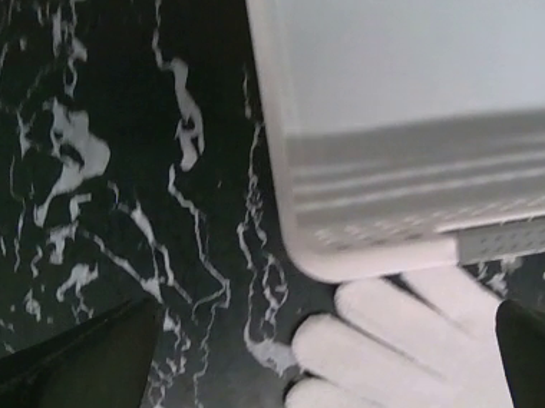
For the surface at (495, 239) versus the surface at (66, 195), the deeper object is the surface at (66, 195).
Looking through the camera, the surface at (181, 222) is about 28.3 cm away.
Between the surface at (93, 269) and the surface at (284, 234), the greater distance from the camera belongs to the surface at (93, 269).
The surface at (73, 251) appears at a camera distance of 27.9 cm.
